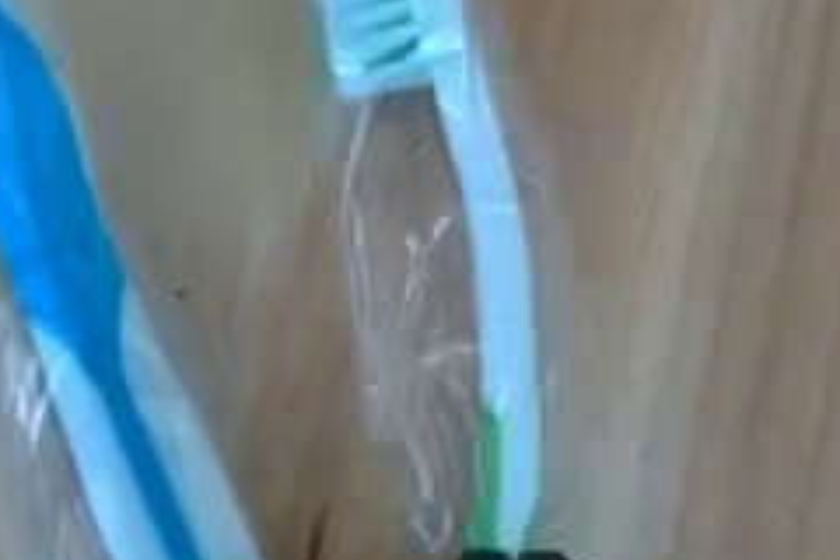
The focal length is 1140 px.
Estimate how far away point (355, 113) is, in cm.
12.7
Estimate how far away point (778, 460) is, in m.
0.13
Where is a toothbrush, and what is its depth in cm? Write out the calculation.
Position in the image: (152, 474)
Opposite edges: (14, 296), (118, 254)
Size in the image = √((118 − 14)² + (296 − 254)²) = 112 px
True size ≈ 1.2 cm
Distance = focal length × true size / size in the image = 1140 × 1.2 / 112 = 12.2 cm
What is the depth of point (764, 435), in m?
0.13
